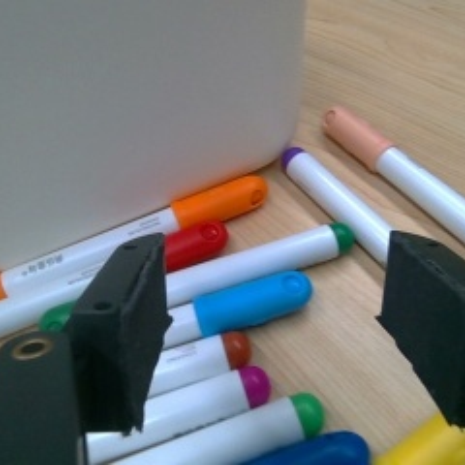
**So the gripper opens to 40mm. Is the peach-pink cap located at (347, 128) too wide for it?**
nope

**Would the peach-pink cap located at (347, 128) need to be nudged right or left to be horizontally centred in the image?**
left

